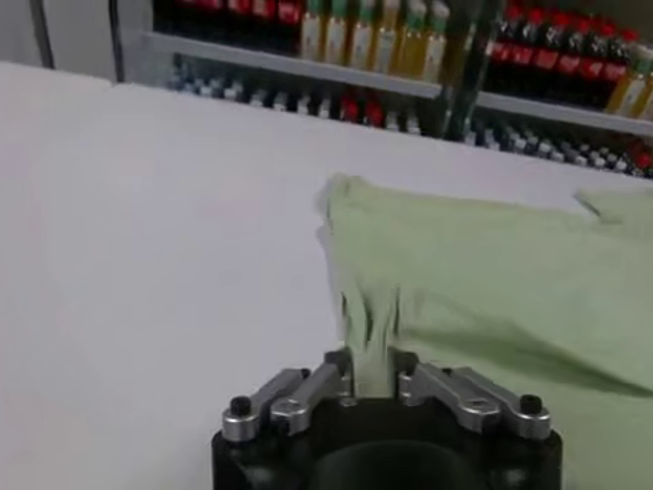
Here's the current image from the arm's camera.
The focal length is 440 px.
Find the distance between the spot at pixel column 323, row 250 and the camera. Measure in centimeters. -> It's roughly 40.8 centimeters from the lens.
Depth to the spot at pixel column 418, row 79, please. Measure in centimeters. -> Somewhere near 130.6 centimeters.
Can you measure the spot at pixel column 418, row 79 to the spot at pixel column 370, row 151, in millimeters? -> Roughly 829 millimeters.
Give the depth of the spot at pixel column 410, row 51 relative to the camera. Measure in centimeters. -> About 127.5 centimeters.
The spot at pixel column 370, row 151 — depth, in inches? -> I'd estimate 23.5 inches.
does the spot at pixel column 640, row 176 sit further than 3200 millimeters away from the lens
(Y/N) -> N.
